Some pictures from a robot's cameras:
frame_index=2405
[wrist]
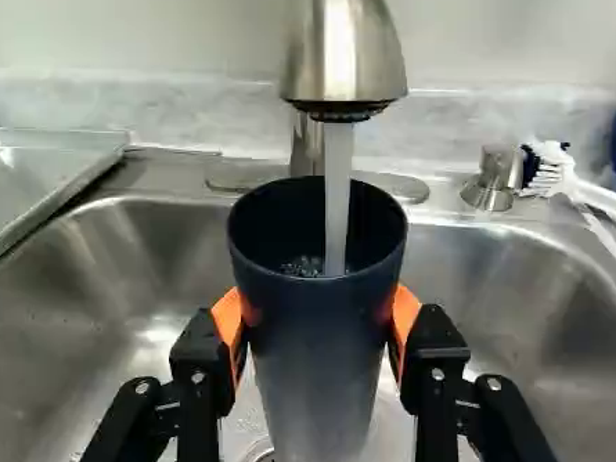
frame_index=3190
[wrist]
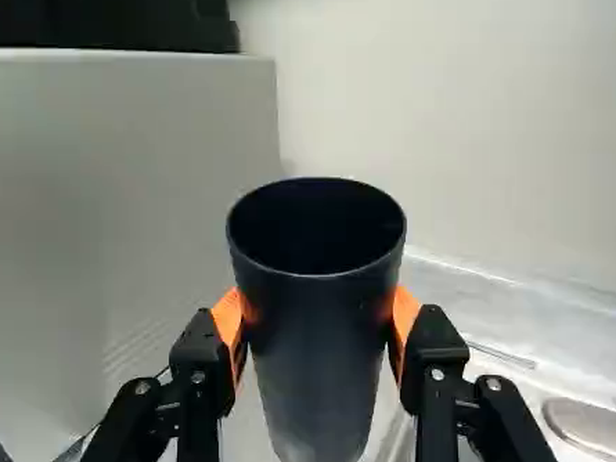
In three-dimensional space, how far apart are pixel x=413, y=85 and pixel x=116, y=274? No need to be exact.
about 14 inches

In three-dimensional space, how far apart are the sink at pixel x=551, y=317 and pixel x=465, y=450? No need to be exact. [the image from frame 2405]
about 7 inches

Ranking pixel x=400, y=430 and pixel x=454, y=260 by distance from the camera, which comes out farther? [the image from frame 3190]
pixel x=454, y=260

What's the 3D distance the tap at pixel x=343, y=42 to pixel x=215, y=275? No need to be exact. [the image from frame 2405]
about 14 inches

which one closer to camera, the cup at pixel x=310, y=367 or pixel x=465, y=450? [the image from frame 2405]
the cup at pixel x=310, y=367

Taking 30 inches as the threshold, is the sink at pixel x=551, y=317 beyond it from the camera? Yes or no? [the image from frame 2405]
no

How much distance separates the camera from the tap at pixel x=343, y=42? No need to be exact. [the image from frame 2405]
about 5 inches

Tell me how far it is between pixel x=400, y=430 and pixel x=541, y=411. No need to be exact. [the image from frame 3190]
about 6 inches

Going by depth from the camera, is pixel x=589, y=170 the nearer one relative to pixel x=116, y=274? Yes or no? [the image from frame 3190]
no

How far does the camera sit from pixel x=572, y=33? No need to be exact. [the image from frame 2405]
about 14 inches

